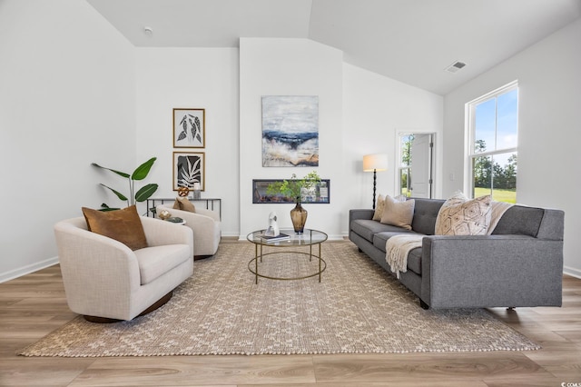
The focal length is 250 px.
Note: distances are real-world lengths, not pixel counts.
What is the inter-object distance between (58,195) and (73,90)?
4.56 ft

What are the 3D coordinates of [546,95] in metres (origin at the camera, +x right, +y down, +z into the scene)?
(2.92, -1.11, 2.81)

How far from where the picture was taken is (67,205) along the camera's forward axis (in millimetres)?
3174

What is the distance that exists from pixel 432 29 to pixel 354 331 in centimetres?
382

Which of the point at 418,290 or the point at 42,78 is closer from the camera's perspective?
the point at 418,290

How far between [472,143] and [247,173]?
3854mm

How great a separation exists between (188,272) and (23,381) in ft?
3.60

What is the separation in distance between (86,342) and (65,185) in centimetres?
251

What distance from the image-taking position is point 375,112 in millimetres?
4797

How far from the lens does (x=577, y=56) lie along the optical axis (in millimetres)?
2533

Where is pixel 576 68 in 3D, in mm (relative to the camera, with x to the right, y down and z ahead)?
(2955, -1288, 2547)

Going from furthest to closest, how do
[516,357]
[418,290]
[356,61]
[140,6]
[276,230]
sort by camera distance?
[356,61]
[140,6]
[276,230]
[418,290]
[516,357]

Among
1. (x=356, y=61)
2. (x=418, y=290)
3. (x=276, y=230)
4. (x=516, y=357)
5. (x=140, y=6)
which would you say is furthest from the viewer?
(x=356, y=61)

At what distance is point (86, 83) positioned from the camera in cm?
346

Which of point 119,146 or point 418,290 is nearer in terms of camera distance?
point 418,290

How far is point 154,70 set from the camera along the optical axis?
15.1 ft

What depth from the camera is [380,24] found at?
351cm

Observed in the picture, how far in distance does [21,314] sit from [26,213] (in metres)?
1.40

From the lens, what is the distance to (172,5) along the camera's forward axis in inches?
144

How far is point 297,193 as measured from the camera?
9.05 feet

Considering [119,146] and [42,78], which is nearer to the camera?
[42,78]

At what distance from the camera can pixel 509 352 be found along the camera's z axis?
1427 millimetres

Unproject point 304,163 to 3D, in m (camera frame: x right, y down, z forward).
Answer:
(0.25, -0.54, 4.41)
